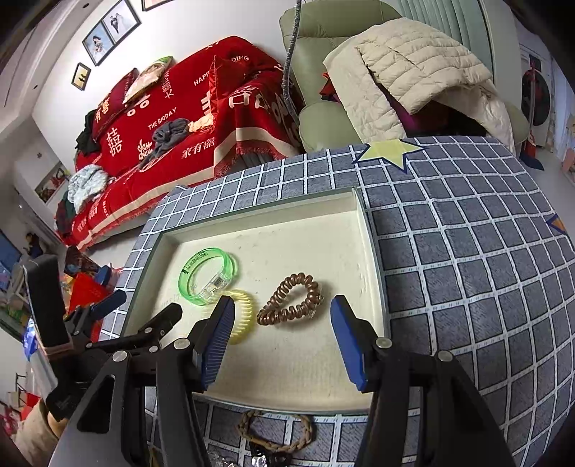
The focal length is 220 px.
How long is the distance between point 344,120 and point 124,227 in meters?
1.69

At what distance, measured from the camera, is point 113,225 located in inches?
51.75

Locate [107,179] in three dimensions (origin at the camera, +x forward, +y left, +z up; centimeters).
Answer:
(154.5, 164.2, 62.9)

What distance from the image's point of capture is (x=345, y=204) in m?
0.24

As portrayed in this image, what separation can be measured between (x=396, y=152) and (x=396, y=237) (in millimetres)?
172

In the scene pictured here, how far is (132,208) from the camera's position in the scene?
3.893 feet

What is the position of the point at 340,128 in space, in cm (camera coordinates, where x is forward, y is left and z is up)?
(51.3, -15.8, 31.1)

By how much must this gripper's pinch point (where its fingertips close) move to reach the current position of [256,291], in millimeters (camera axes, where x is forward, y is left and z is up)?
(98, 27, -11)

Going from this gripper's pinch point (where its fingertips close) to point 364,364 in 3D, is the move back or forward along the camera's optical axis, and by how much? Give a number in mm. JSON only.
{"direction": "back", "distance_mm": 61}

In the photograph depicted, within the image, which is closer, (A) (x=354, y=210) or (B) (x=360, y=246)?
(B) (x=360, y=246)

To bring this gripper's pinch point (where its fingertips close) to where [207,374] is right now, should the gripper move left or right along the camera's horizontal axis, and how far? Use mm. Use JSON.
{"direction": "left", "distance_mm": 29}

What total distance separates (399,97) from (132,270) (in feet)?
2.25

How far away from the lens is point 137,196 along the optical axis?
3.705 feet

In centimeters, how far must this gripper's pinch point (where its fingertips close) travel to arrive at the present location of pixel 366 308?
9.0

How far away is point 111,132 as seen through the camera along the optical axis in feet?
4.48

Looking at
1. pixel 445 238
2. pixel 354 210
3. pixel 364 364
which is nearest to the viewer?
pixel 364 364

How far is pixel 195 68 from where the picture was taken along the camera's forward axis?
3.458 feet

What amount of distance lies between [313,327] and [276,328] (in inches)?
1.38

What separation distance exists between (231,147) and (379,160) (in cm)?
69.2

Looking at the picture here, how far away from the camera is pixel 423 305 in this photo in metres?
0.16

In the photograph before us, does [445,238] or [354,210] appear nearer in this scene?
[445,238]

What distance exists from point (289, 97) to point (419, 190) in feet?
2.07

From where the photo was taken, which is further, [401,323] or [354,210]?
[354,210]

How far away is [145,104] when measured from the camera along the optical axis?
121.4cm

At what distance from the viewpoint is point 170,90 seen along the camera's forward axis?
1.15 meters

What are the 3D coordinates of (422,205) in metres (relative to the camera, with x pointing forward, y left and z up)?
(0.221, -0.167, 0.048)

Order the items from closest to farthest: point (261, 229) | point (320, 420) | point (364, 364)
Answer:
1. point (364, 364)
2. point (320, 420)
3. point (261, 229)
